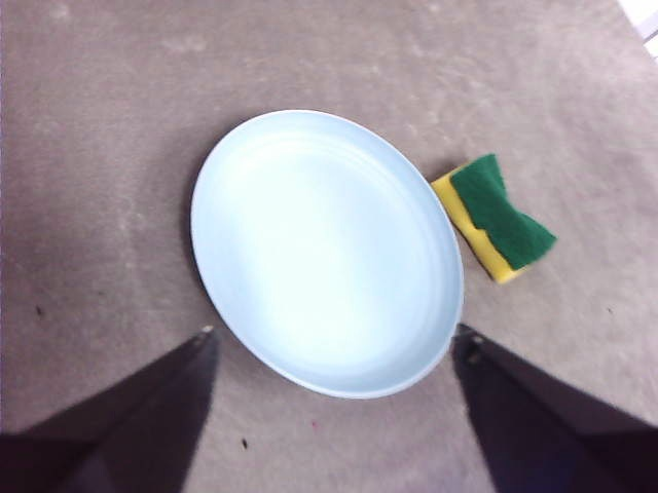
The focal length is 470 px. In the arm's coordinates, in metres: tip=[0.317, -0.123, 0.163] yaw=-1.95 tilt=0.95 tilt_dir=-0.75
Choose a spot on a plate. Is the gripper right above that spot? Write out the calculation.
Plate: pixel (324, 250)
Going straight down, the gripper lands at: (208, 420)
Gap right in the picture ≈ 0.063 m
Gap up in the picture ≈ 0.117 m
Picture right, in the arm's axes = (cos(yaw), sin(yaw)) = (cos(-1.95), sin(-1.95)) = (-0.370, -0.929)
Picture up, in the arm's axes = (-sin(yaw), cos(yaw)) = (0.929, -0.370)
Move = gap right × picture right + gap up × picture up = 0.063 × (-0.370, -0.929) + 0.117 × (0.929, -0.370) = (0.085, -0.102) m
Goal = tip + move = (0.317, -0.123) + (0.085, -0.102) = (0.402, -0.225) m
Distance to move = √(0.085² + (-0.102)²) = 0.133 m
Lined up (within 0.02 m)? 0.133 ≥ 0.02, so no
